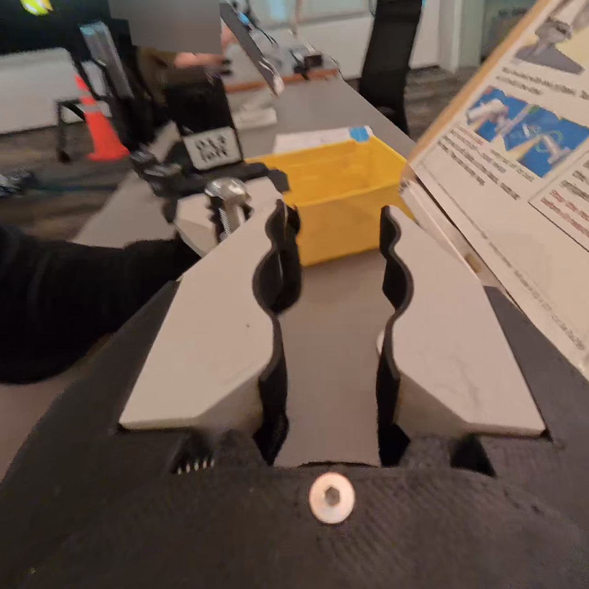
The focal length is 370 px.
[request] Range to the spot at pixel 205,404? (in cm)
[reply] 7.0 centimetres.
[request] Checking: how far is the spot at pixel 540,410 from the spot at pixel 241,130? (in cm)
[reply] Around 130.3 centimetres.
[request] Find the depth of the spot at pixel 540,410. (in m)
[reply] 0.064 metres from the camera.
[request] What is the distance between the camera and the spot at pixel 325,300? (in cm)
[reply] Roughly 47.1 centimetres.
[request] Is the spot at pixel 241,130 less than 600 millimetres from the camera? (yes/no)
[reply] No
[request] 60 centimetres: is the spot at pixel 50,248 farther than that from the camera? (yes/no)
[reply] No
